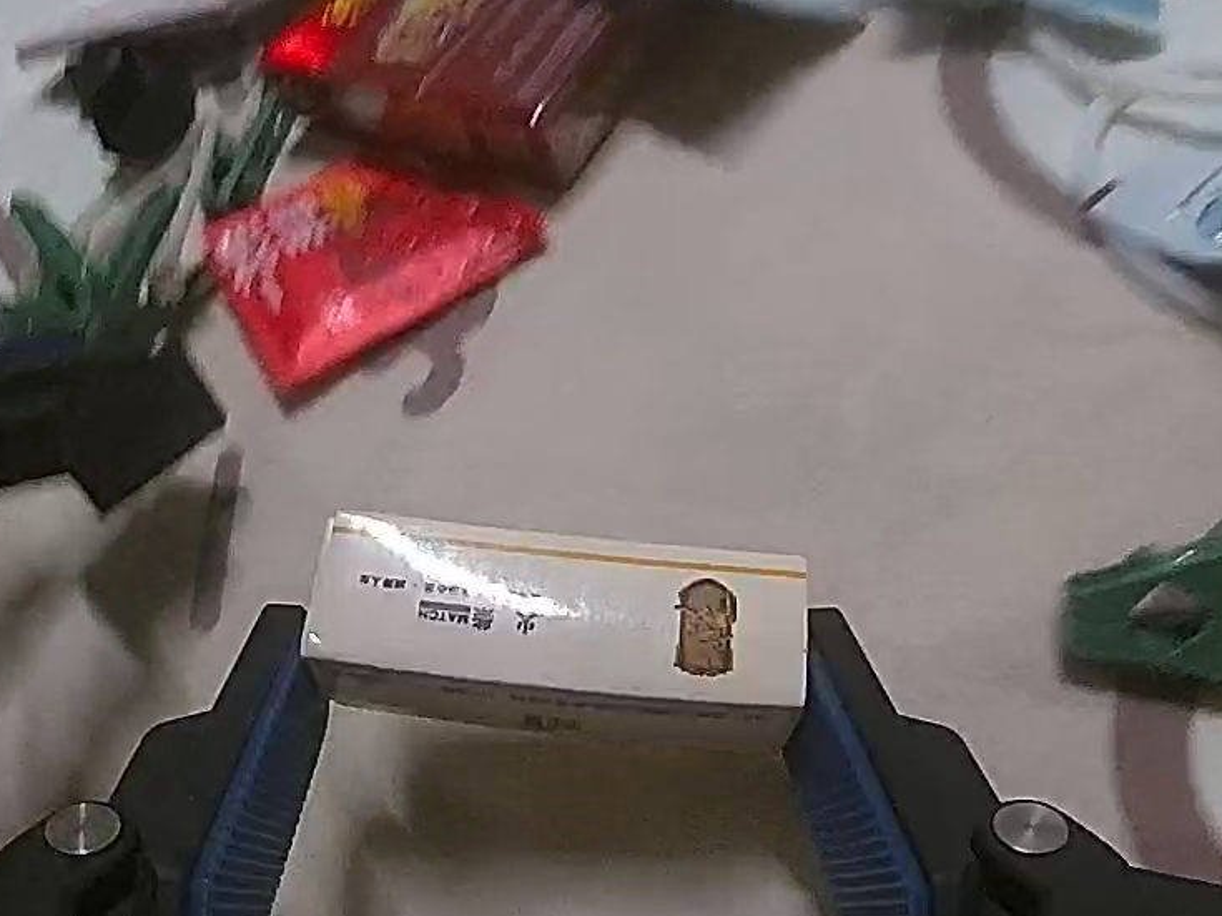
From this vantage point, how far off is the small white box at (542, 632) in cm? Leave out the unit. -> 10.7
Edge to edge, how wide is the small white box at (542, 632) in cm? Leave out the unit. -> 2.1
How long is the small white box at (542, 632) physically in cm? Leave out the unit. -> 5.4
